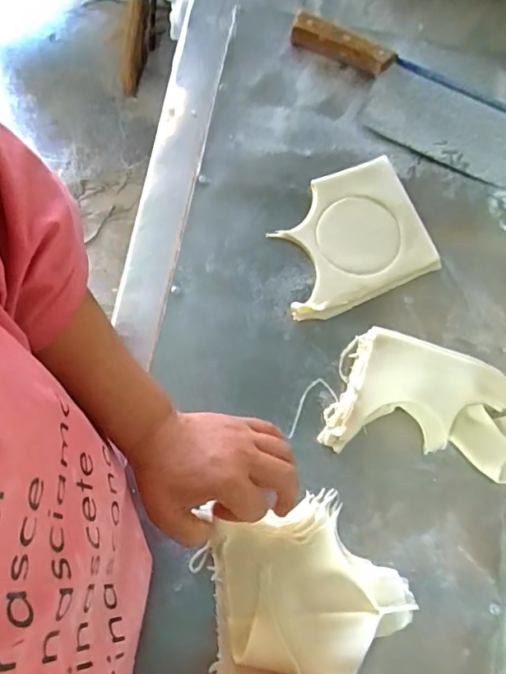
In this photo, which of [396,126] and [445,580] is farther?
[396,126]

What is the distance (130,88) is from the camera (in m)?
1.506

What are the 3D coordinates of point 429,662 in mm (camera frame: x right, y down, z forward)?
(149, 280, 436)

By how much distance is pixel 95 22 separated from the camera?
1521mm

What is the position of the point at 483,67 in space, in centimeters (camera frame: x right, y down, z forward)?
(25.5, -29.9, 66.0)

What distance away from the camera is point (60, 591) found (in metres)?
0.221

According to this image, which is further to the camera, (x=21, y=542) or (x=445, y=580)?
(x=445, y=580)

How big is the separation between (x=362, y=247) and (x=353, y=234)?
0.016m

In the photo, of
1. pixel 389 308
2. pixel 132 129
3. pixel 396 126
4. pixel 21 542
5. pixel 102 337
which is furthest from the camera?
pixel 132 129

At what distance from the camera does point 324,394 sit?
1.650 feet

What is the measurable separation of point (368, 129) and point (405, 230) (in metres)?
0.124

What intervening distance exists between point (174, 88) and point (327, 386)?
1.276ft

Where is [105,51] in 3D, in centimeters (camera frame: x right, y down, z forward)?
(-40.2, -75.4, 143.8)

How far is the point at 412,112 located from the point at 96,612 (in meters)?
0.575

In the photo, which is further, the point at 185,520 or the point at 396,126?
the point at 396,126

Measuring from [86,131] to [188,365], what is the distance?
118.9 centimetres

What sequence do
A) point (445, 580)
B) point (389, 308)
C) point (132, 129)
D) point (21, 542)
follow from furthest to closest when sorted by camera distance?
point (132, 129)
point (389, 308)
point (445, 580)
point (21, 542)

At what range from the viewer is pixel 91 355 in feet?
1.165

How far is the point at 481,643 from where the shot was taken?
44.5 centimetres

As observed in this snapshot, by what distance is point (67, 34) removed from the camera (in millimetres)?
1539

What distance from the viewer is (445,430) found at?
48.5 centimetres

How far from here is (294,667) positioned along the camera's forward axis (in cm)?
37.6

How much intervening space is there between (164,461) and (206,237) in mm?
264
